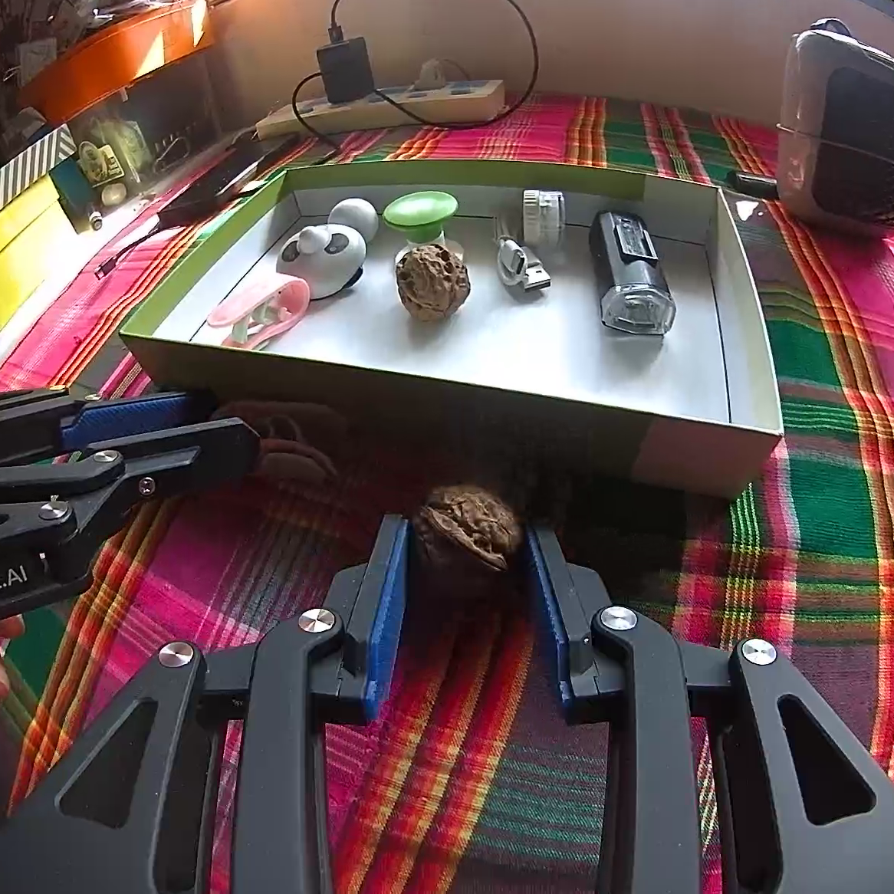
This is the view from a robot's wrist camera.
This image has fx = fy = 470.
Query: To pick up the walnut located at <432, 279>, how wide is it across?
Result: 0.027 metres
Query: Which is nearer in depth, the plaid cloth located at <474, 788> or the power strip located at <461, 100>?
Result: the plaid cloth
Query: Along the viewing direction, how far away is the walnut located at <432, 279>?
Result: 0.172 metres
